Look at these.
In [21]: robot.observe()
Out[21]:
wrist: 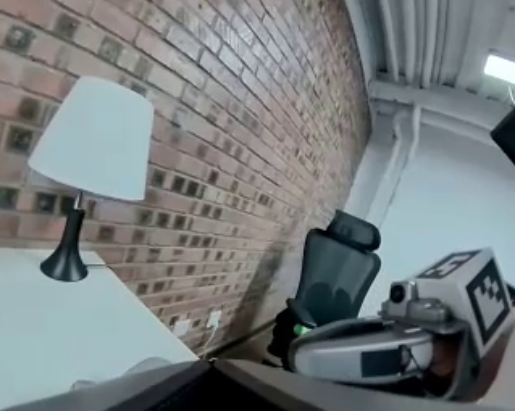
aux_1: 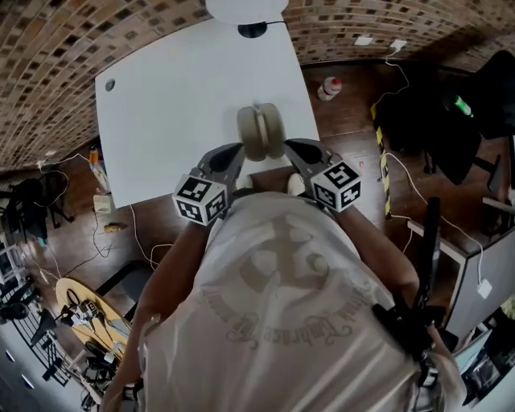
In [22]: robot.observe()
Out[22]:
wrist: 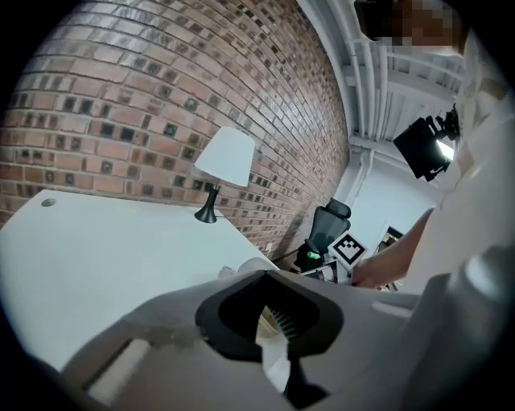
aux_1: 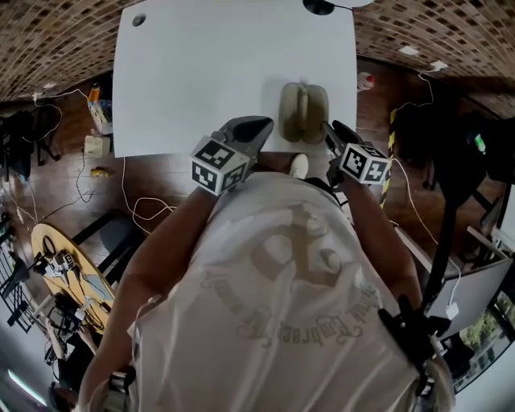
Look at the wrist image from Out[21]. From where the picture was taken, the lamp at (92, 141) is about 30.0 centimeters away.
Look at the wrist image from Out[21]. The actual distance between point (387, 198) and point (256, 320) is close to 167.8 centimeters.
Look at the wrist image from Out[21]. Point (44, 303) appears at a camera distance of 26.4 centimeters.
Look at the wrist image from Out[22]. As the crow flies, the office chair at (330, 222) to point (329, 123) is 106.3 centimeters.
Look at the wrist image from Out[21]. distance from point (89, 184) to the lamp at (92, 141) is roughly 6.6 centimeters
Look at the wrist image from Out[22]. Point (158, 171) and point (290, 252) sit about 195.7 centimeters from each other.
